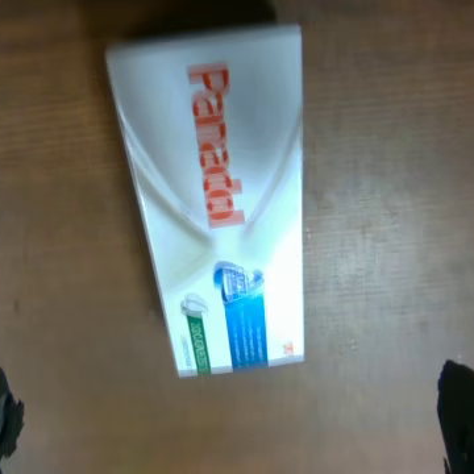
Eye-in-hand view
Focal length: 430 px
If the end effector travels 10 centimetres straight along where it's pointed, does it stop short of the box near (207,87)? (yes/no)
No

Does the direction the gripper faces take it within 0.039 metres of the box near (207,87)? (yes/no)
No

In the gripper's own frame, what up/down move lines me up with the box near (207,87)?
Up 6.0 centimetres

